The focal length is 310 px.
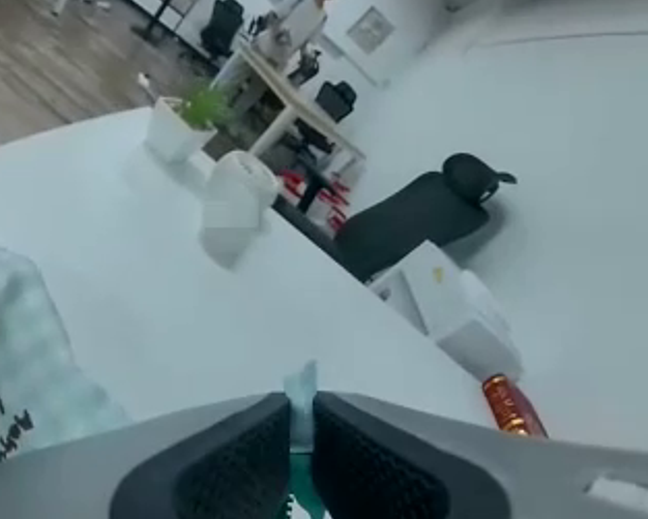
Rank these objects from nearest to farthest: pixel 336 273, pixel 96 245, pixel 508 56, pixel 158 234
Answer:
pixel 96 245
pixel 158 234
pixel 336 273
pixel 508 56

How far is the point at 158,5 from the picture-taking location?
11.450 ft

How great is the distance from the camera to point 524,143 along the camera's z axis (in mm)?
1192

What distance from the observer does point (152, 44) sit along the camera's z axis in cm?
297.0

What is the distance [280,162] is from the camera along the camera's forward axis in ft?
11.361

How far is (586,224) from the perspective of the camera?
2.549 ft

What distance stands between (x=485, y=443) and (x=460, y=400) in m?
0.467

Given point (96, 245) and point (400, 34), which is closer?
point (96, 245)

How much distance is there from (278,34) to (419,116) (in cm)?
139.8

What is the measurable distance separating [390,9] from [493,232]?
4.359 meters

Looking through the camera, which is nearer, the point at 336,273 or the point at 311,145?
the point at 336,273

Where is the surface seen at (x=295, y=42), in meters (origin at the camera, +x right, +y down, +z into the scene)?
(-0.232, -1.900, 2.372)

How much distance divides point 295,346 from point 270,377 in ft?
0.152

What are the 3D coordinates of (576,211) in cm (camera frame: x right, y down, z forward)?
(78.0, -13.5, 82.6)

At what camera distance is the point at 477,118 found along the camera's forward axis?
163.2 cm

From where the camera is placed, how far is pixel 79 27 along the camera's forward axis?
191.2 centimetres

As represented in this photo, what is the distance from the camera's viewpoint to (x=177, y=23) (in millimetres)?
3622

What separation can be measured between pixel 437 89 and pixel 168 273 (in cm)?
284.9

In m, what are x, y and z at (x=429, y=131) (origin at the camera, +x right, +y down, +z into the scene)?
(0.748, -0.888, 2.042)

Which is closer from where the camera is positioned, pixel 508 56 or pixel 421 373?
pixel 421 373

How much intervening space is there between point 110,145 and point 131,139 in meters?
0.032

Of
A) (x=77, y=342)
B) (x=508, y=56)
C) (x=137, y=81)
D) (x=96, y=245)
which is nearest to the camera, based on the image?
(x=77, y=342)

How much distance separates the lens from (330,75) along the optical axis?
4.243 m
